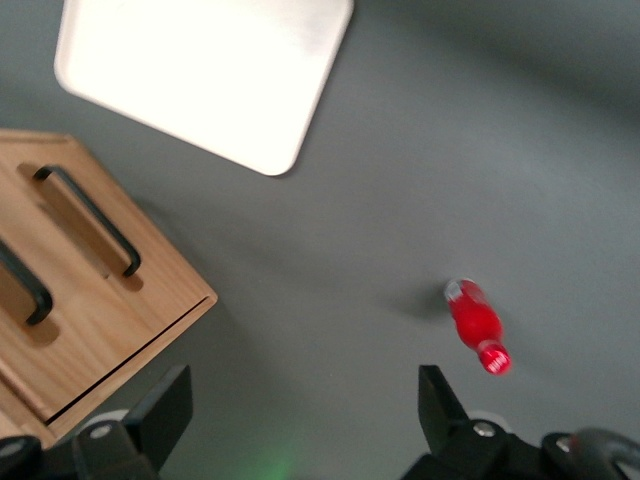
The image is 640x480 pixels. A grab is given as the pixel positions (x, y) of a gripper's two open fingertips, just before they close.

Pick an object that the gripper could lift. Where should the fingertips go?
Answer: [[466, 372], [504, 319]]

